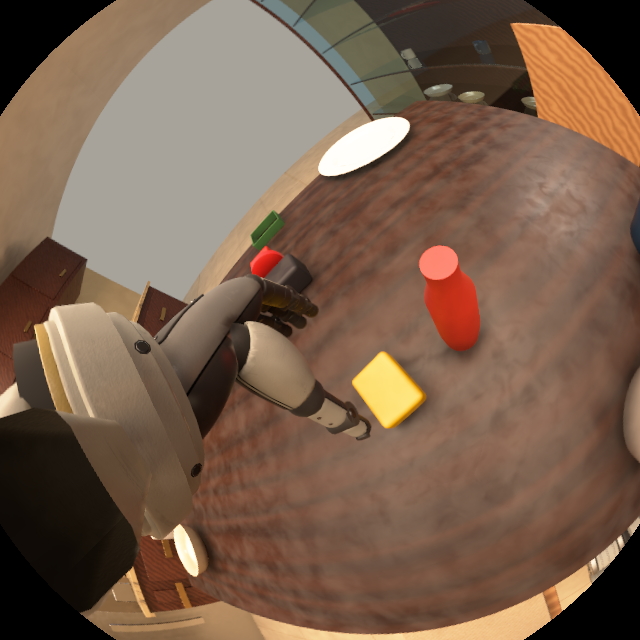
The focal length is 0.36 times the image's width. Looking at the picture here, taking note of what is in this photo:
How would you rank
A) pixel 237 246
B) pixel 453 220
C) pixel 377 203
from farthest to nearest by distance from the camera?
pixel 237 246 > pixel 377 203 > pixel 453 220

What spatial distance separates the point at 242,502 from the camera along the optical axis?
0.299 meters

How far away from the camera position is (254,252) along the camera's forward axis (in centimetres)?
60.1

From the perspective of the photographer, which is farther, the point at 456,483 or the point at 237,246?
the point at 237,246

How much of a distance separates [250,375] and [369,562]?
0.930 feet

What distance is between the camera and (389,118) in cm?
44.0

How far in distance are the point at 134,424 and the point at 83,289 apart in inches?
161.60

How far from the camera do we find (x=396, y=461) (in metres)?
0.199

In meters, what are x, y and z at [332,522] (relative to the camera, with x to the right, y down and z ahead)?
(0.015, 0.249, 0.203)

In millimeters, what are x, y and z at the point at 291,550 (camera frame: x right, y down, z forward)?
(-41, 335, 209)

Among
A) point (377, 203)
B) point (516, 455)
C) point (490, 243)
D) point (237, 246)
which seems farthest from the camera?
point (237, 246)

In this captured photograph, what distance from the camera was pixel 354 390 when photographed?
26.5 cm

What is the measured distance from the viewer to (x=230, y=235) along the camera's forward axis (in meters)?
3.479

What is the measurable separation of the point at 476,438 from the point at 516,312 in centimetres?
13.2

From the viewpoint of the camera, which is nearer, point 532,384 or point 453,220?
point 532,384

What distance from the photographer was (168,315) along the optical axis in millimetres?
2366

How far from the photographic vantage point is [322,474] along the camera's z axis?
242 mm

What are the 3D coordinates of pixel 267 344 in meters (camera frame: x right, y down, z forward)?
(-0.018, 0.008, 0.077)

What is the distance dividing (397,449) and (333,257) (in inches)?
12.02

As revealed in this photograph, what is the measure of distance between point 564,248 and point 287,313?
316mm

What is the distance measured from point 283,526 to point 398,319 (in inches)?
13.35

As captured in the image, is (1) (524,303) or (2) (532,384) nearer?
(2) (532,384)

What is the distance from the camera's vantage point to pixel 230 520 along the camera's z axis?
297 mm
